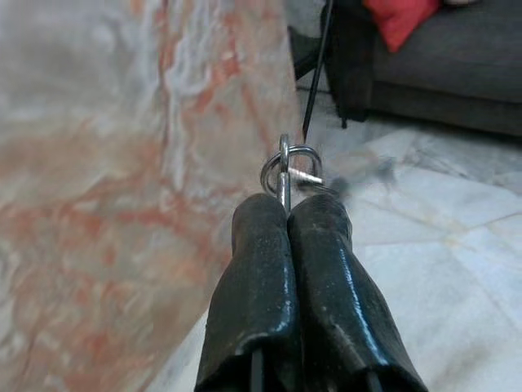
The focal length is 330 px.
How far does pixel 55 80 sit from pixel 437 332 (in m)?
0.879

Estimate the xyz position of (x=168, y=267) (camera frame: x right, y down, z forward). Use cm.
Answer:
(-15.8, 11.4, 55.0)

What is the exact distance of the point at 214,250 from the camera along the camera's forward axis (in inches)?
25.18

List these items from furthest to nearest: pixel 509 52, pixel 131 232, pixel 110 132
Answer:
1. pixel 509 52
2. pixel 131 232
3. pixel 110 132

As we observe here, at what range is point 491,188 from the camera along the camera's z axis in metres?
1.047

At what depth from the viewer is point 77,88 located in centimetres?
36.4

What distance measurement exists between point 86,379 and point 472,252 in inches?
36.91

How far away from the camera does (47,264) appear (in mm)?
384

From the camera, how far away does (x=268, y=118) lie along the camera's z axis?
2.220ft

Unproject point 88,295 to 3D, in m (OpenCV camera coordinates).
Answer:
(-0.232, 0.128, 0.439)

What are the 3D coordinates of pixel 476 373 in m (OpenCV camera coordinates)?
(0.454, 0.374, 0.711)

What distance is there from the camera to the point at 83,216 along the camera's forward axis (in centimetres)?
40.6

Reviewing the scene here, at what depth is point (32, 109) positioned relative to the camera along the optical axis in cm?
33.3

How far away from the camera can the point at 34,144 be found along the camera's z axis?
0.342 metres

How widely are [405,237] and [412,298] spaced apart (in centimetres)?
19.1

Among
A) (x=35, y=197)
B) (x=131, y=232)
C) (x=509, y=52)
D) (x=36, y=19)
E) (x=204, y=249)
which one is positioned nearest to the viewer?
(x=36, y=19)

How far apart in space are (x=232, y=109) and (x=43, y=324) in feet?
1.351

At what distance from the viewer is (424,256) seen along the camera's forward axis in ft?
3.029

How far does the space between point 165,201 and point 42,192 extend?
17.3cm

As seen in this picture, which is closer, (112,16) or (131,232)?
(112,16)

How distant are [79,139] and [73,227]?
0.105 metres

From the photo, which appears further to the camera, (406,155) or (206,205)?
(406,155)

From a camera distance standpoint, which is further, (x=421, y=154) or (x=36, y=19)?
(x=421, y=154)
